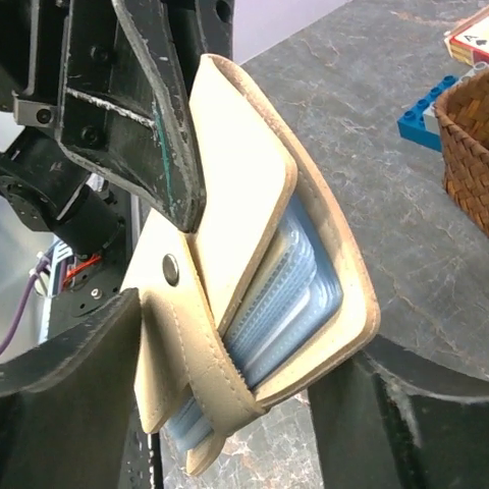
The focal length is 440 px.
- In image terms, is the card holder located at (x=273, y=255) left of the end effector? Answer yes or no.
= no
